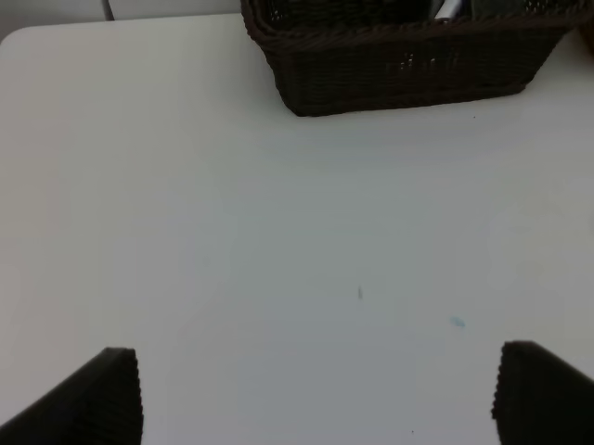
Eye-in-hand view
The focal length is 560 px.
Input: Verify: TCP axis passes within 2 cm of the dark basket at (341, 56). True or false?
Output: False.
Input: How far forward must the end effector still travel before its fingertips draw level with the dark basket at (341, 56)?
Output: Approx. 38.4 cm.
